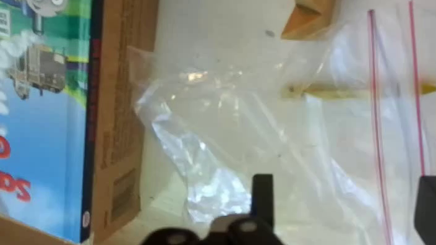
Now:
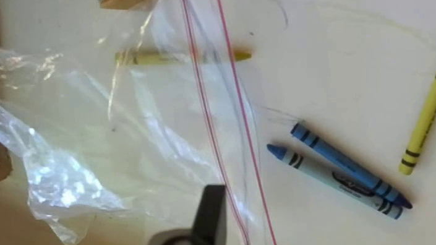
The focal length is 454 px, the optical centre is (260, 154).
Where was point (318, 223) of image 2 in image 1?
out of view
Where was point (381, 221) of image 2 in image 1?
out of view
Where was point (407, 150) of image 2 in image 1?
out of view
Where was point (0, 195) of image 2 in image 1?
[122, 237]
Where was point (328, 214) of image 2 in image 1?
out of view
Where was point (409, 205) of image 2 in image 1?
out of view
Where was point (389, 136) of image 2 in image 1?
out of view
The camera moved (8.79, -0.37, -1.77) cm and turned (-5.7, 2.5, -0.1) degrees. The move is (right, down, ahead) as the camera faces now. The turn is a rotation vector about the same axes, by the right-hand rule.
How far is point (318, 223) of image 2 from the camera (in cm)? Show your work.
Match in image 1: out of view, so can't triangulate
Estimated depth ≈ 29.6 cm
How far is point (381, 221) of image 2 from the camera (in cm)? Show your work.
Match in image 1: out of view, so can't triangulate
Estimated depth ≈ 28.3 cm
